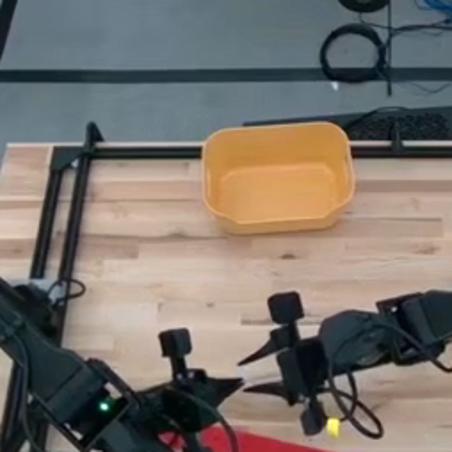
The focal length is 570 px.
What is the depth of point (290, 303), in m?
0.749
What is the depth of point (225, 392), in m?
0.751
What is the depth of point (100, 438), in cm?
61.2
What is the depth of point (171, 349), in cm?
71.4
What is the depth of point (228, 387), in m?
0.760
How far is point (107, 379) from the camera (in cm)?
62.7
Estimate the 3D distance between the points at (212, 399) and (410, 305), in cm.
26.4
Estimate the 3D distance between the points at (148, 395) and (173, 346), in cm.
6.7
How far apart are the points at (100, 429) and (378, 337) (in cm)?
32.1
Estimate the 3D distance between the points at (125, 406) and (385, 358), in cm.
31.3
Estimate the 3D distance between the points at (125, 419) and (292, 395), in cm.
21.8
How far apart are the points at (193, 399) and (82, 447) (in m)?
0.126
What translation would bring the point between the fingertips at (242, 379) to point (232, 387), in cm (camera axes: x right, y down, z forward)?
-1.3, 0.4, -2.1
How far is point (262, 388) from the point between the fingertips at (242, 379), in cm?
3.8
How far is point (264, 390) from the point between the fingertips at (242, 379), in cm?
4.1
